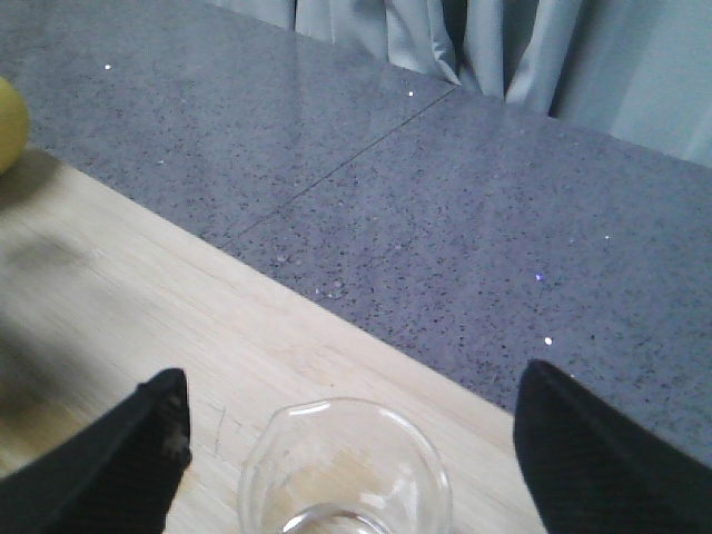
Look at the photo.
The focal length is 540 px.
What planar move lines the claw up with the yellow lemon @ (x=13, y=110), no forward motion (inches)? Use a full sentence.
To point right at the yellow lemon @ (x=13, y=110), I need to shift 7.0 inches to the left and 1.6 inches up.

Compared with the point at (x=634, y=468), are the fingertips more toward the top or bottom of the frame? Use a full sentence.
The fingertips are nearer the top of the frame than the point at (x=634, y=468).

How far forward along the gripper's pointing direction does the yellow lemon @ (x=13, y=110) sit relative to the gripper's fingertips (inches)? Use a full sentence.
The approach depth from the fingertips to the yellow lemon @ (x=13, y=110) is about 7.9 inches.

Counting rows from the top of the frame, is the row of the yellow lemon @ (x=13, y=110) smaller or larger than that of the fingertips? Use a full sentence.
The row number is smaller for the yellow lemon @ (x=13, y=110).

